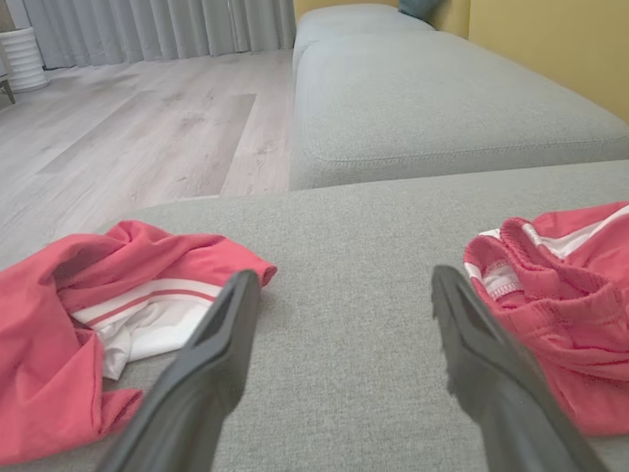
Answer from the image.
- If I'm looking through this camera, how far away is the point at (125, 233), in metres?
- 0.327 metres.
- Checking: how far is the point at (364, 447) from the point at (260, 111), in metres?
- 2.044 metres.
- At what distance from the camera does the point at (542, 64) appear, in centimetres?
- 102.1 centimetres.
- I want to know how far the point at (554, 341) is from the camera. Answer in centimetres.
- 21.0 centimetres.
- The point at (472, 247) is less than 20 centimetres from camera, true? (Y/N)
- N.
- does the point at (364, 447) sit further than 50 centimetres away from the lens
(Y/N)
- N.
